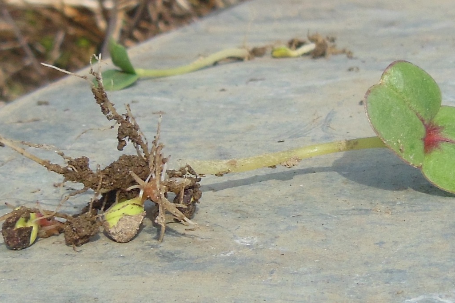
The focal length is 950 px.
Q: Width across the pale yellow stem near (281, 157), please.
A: 0.2 cm
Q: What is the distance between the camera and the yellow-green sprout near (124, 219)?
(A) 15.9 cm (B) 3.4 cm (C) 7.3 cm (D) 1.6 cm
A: A
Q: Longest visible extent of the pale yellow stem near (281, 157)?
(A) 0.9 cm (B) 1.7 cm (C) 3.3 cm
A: C
